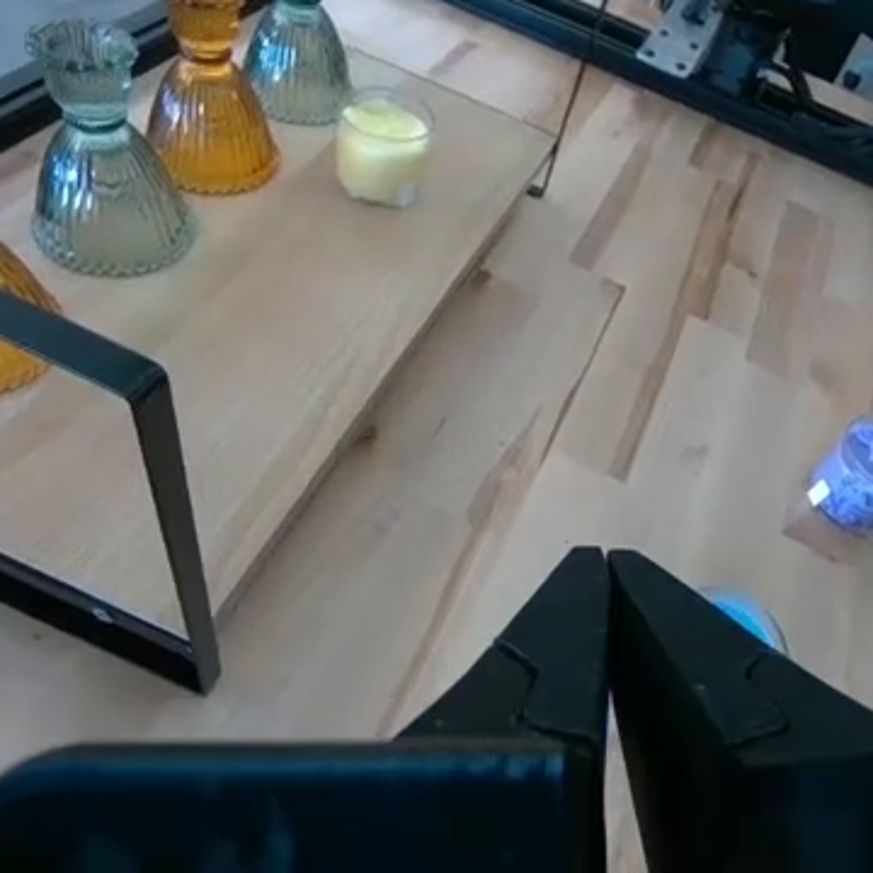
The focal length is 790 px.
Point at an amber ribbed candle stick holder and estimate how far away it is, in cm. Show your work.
Location: (207, 129)
Opposite edges: (150, 109), (249, 85)
Size in the image = √((249 - 150)² + (109 - 85)²) = 102 px
True size ≈ 5.2 cm
Distance = focal length · true size / size in the image = 790 · 5.2 / 102 = 40.3 cm
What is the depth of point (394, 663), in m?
0.325
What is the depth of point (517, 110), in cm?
62.4
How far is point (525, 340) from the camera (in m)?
0.464
